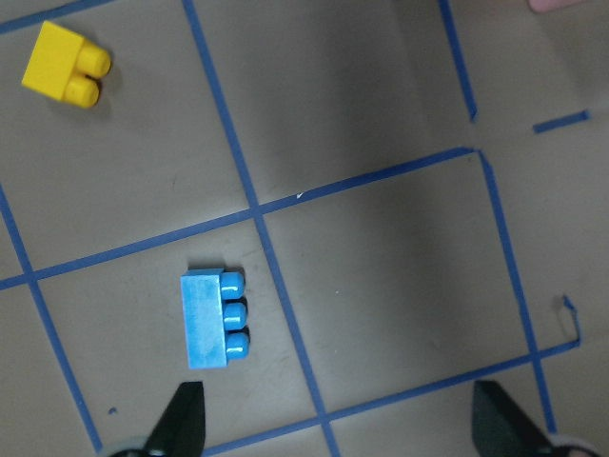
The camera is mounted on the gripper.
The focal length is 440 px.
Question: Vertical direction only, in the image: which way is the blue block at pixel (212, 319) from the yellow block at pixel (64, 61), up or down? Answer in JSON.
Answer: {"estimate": "down"}

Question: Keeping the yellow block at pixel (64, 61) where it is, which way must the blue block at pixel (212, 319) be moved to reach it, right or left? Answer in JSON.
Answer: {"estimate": "left"}

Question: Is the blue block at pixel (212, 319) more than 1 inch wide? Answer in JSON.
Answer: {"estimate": true}

